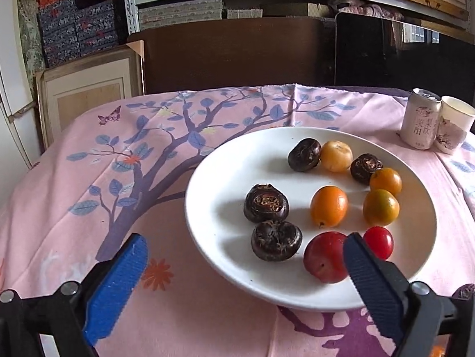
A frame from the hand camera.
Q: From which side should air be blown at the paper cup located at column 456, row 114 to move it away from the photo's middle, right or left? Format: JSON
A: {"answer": "left"}
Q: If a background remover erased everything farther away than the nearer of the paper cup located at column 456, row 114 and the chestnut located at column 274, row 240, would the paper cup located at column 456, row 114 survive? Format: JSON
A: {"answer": "no"}
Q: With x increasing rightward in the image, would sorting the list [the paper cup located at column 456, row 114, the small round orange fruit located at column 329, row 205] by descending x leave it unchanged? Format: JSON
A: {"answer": "yes"}
